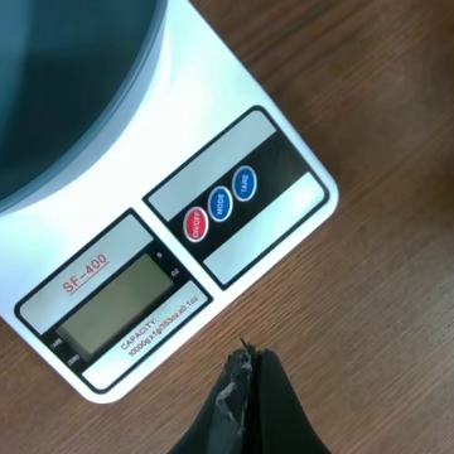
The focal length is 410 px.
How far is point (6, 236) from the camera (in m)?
0.17
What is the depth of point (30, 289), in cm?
17.7
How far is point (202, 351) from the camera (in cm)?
20.4
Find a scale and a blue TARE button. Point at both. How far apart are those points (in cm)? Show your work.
Scale: at (107, 269), depth ~ 18.1 cm
Blue TARE button: at (245, 180), depth ~ 18.6 cm
Difference across the image ~ 7.2 cm
Depth difference = 18.6 - 18.1 = 0.5 cm
Total distance = sqrt(difference across the image**2 + depth difference**2) = sqrt(7.2**2 + 0.5**2) = 7.2 cm
